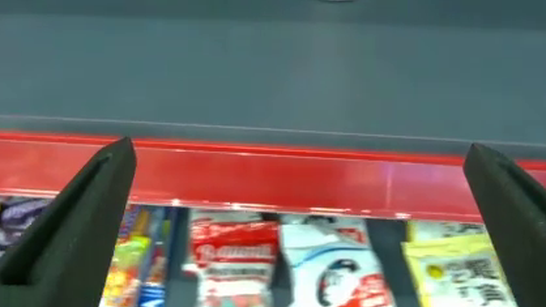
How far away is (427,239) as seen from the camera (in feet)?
1.836

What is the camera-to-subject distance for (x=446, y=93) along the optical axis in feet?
0.764

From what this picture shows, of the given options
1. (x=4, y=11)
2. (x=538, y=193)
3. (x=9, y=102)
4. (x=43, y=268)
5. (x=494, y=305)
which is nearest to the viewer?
(x=43, y=268)

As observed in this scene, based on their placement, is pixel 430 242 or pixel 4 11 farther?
pixel 430 242

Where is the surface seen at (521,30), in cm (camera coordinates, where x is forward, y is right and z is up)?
(27.6, 15.9, 7.8)

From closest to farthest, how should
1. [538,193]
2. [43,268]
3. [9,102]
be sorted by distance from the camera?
[43,268] < [538,193] < [9,102]

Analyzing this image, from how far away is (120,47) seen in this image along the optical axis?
0.263 metres

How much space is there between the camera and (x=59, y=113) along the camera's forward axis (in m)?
0.220

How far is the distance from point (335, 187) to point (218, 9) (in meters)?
0.155

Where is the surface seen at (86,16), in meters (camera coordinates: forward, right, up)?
(0.288, -0.124, 0.091)

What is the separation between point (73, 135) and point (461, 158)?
0.630 ft

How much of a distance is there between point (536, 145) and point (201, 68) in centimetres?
17.9

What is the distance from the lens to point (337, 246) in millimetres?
502

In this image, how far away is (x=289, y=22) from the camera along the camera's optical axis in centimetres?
28.1

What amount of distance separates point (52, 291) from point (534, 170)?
0.205 m

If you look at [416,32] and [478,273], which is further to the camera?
[478,273]

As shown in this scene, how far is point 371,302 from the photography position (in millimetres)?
476

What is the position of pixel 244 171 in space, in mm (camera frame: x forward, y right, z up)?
(211, -14, -9)

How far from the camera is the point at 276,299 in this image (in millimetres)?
514

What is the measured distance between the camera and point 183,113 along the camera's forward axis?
222 mm

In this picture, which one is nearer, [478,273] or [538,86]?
[538,86]

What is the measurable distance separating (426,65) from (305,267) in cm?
30.9

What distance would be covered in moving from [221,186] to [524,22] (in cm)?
22.5
